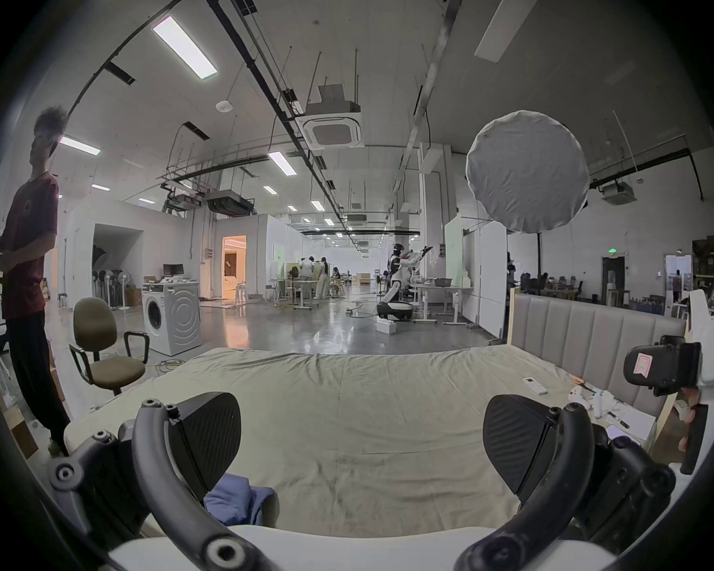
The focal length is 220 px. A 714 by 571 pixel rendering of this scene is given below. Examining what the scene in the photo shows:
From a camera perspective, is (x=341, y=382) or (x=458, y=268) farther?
(x=458, y=268)

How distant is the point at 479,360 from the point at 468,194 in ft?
23.630

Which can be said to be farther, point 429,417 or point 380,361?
point 380,361

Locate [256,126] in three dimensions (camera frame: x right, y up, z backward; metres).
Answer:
(-2.878, 4.492, -4.820)

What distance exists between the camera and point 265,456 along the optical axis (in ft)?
1.420

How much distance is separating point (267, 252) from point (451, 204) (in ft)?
20.032

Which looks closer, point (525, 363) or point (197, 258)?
point (525, 363)

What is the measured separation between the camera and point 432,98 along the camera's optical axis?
390.0cm

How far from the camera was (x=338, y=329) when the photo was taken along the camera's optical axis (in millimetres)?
3774

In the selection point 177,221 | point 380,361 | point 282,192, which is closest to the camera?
point 380,361

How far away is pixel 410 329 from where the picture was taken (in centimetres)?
368.3

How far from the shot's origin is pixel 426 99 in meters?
3.096

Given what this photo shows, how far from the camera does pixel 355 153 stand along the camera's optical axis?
22.089 ft

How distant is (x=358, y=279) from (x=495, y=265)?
5.267 meters

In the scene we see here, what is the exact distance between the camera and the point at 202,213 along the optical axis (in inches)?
250.54

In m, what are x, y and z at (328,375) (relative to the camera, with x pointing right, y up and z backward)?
(-0.134, -0.415, -0.970)

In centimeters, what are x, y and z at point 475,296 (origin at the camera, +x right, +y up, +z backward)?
(217.1, -20.6, -370.5)

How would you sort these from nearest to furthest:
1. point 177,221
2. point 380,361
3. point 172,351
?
point 380,361, point 172,351, point 177,221

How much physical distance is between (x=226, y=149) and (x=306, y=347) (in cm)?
701.8

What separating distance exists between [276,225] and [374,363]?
7.551 meters

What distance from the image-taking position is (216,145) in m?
5.316

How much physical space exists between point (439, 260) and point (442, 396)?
5.764 m

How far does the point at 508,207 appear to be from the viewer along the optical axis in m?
1.204
